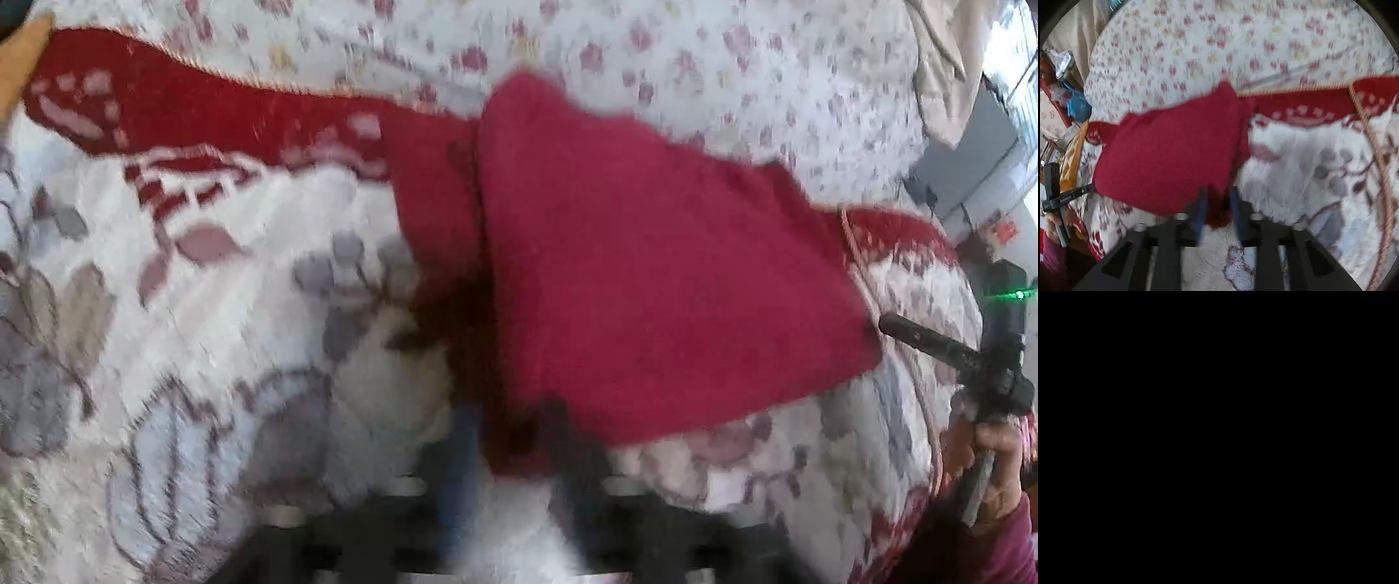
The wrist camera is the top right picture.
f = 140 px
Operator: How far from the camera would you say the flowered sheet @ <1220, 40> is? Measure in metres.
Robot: Depth: 0.251 metres.
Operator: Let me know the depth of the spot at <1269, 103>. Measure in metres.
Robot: Close to 0.258 metres.
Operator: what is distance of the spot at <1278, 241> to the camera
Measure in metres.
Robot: Maybe 0.061 metres.
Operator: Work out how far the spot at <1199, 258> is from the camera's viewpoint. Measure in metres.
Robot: Approximately 0.118 metres.
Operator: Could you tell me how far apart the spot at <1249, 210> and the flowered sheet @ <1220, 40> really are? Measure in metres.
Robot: It comes to 0.357 metres.
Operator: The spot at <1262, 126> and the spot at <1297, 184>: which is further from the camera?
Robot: Farther: the spot at <1262, 126>
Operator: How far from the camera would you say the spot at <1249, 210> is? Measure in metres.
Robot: Roughly 0.086 metres.
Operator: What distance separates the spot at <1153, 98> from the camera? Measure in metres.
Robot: Around 0.383 metres.
